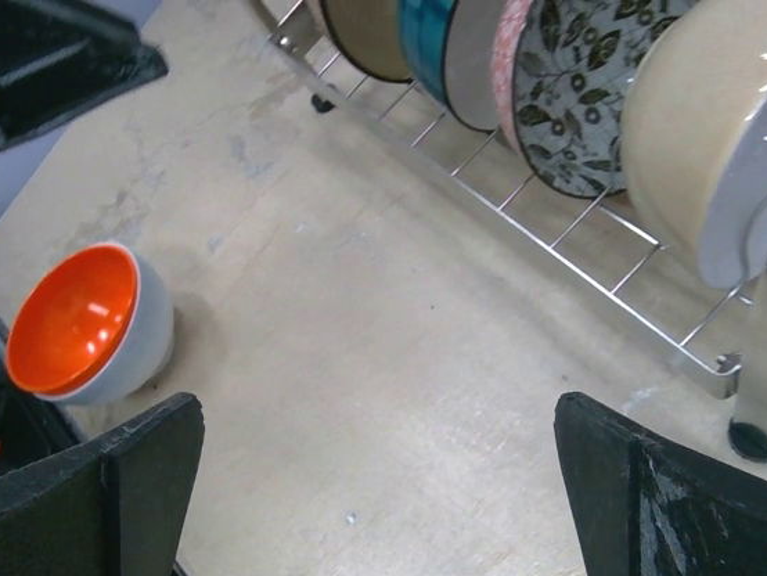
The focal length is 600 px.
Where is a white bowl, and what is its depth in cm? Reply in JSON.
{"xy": [139, 359], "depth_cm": 39.4}
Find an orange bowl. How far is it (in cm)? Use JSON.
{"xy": [74, 315], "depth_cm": 44.6}
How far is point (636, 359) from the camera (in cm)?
29.4
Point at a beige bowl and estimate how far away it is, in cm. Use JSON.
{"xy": [751, 72], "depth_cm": 16.8}
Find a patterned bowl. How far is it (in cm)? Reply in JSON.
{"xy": [587, 38], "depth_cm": 28.8}
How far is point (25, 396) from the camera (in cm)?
50.1
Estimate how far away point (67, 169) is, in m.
0.634
